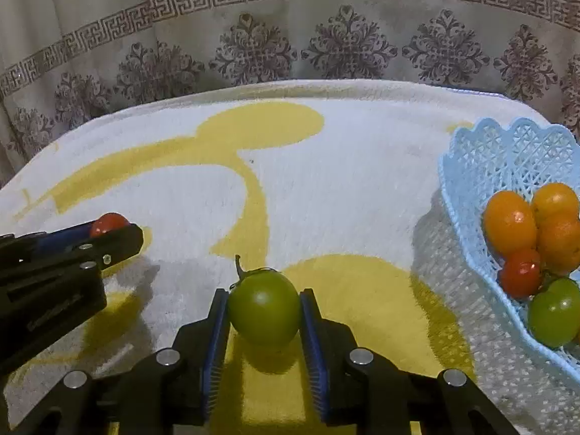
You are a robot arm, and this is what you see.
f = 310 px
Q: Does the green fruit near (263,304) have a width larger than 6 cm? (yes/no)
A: No
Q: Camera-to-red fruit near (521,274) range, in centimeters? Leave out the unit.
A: 11.6
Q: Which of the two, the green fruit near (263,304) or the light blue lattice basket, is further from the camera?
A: light blue lattice basket
